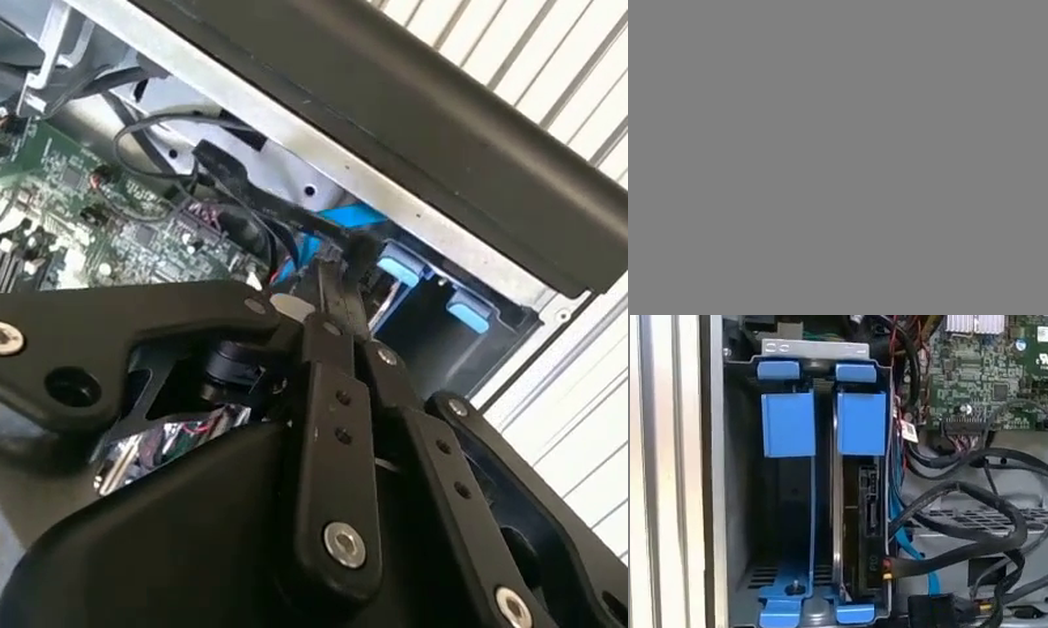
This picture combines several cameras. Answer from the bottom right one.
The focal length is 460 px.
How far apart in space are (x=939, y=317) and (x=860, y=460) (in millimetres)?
122

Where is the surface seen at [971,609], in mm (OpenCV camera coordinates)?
(73, 76, 244)

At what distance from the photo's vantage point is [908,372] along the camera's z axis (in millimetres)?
287

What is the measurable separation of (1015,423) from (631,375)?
0.918 feet

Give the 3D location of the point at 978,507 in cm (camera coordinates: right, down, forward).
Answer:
(10.7, 2.8, 34.2)

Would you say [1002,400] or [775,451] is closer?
[775,451]

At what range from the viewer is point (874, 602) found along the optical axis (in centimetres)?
20.0

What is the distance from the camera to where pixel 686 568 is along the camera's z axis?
1.130ft

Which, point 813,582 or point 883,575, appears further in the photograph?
point 813,582

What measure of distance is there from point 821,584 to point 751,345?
119mm

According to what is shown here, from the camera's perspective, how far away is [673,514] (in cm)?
34.2

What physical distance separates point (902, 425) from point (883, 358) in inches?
1.68

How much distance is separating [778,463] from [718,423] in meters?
0.156

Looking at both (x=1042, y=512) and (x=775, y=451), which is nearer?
(x=775, y=451)

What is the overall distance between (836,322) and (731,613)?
0.207 metres

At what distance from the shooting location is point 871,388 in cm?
19.7

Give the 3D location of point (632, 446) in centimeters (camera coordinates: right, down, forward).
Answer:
(-14.3, -1.7, 33.7)

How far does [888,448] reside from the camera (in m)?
0.199

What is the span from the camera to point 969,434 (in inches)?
13.01

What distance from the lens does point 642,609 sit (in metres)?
0.343

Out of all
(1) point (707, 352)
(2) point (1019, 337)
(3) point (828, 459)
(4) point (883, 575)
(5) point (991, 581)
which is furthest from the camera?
(2) point (1019, 337)

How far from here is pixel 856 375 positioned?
188mm

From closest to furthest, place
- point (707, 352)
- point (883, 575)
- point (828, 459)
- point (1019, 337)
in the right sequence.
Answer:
point (707, 352) < point (883, 575) < point (828, 459) < point (1019, 337)
